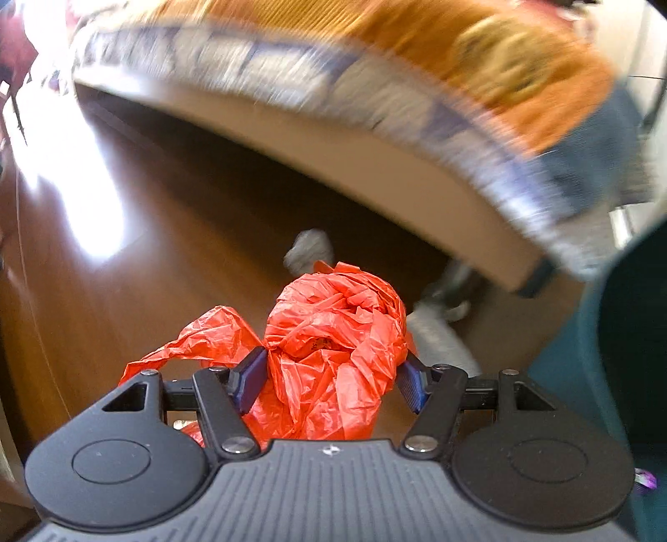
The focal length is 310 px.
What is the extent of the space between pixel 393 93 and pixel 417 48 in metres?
0.042

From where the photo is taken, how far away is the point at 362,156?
29.8 centimetres

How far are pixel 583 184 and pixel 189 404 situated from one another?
0.229m

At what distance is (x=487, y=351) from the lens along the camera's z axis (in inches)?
16.67

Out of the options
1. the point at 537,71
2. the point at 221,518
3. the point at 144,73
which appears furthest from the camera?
the point at 144,73

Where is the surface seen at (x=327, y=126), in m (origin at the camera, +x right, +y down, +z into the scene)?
(-0.004, -0.154, 0.295)

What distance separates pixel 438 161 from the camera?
0.794 feet

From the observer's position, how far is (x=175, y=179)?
631mm

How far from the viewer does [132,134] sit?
30.94 inches

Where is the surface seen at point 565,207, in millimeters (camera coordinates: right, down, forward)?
(147, -44, 152)

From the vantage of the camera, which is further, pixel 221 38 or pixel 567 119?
pixel 221 38

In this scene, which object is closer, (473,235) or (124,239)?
(473,235)

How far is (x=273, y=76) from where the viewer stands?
0.832 feet

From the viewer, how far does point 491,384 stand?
9.0 cm

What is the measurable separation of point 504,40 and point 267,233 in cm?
46.8

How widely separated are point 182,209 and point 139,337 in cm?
28.7

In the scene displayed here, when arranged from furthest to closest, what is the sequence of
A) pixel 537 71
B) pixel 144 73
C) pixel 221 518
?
1. pixel 144 73
2. pixel 537 71
3. pixel 221 518

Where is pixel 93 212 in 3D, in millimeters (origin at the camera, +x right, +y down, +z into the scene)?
(-539, -147, 549)

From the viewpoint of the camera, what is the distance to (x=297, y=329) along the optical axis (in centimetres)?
13.7

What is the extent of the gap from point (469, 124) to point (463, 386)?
18.3 cm

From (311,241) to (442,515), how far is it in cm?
41.3

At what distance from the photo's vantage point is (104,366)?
0.354 metres
